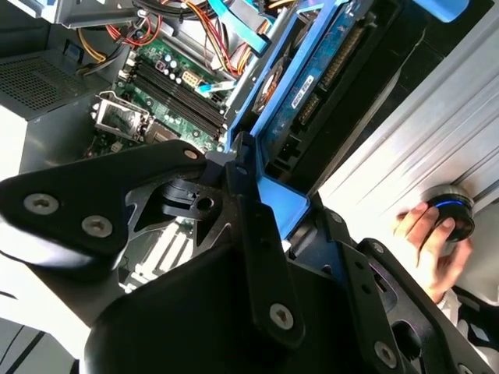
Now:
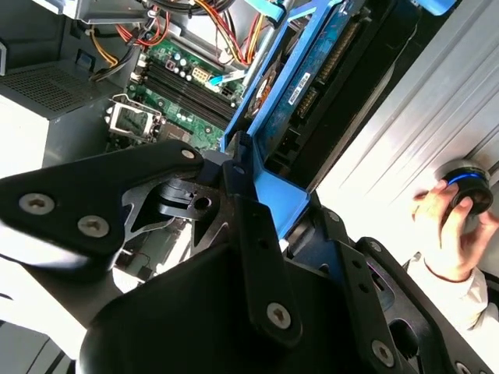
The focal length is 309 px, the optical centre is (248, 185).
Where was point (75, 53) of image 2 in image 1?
[63, 43]
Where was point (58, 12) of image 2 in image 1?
[35, 15]
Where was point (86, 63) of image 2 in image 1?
[75, 55]
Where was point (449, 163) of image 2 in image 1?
[436, 187]
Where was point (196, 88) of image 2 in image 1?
[185, 91]
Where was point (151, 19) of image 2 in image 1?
[142, 18]
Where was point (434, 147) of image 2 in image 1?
[423, 170]
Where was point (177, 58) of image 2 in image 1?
[167, 59]
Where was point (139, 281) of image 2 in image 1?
hidden
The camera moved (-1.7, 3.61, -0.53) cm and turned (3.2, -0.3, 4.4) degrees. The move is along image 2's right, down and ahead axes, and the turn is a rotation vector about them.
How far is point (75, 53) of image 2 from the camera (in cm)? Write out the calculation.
Match in image 1: (63, 43)
Lens distortion: small
Corrected for the turn = (63, 43) rotated by (-3.2, 0.3, -4.4) degrees = (60, 78)
Shift in y = 78 - 53 = 25 px
Pixels from centre = 78 - 185 = -107 px
Depth = (focal length × move down - pixels from centre × move ahead) / shift = (309 × 3.61 - (-107) × (-0.53)) / 25 = (1115.49 - 56.71) / 25 = 1058.78 / 25 = 42.4 cm
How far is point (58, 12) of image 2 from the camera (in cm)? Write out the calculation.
Match in image 1: (35, 15)
Lens distortion: small
Corrected for the turn = (35, 15) rotated by (-3.2, 0.3, -4.4) degrees = (32, 53)
Shift in y = 53 - 12 = 41 px
Pixels from centre = 53 - 185 = -132 px
Depth = (focal length × move down - pixels from centre × move ahead) / shift = (309 × 3.61 - (-132) × (-0.53)) / 41 = (1115.49 - 69.96) / 41 = 1045.53 / 41 = 25.5 cm
